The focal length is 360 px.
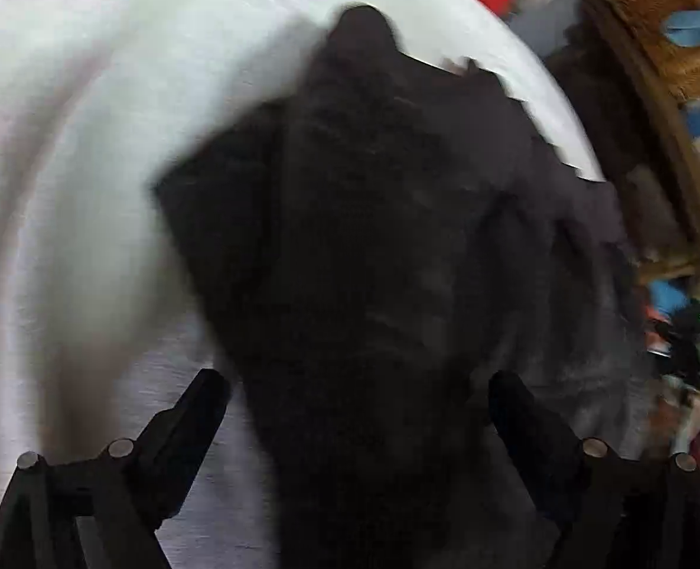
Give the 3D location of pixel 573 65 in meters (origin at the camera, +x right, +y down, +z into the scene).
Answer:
(0.726, -0.706, 0.849)

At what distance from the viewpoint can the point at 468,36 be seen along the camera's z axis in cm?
33.0

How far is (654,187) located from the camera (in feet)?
2.29

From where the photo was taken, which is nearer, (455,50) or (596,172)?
(455,50)

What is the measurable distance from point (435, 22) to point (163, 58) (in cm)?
29.4

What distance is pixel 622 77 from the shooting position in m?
0.71

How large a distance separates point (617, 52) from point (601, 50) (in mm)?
210

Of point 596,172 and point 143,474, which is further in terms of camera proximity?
point 596,172

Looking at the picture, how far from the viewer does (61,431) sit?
0.236 ft

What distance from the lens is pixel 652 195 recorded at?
0.70 metres

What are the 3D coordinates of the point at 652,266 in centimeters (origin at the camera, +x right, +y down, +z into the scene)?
(72.7, -3.7, 64.7)

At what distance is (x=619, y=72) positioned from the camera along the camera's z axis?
2.337 ft

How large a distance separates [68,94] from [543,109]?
0.54m

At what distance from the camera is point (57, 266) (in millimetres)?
80

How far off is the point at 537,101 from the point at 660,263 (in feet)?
1.84

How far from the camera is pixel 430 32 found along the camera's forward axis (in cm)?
27.3

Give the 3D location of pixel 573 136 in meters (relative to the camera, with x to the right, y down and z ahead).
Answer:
(0.404, -0.265, 0.523)

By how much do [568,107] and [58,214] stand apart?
2.756 ft

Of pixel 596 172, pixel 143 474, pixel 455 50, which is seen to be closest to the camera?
pixel 143 474

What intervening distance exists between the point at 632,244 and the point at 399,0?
870 mm

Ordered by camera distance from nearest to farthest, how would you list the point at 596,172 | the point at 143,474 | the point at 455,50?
1. the point at 143,474
2. the point at 455,50
3. the point at 596,172

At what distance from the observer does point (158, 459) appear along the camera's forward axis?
6.5 cm
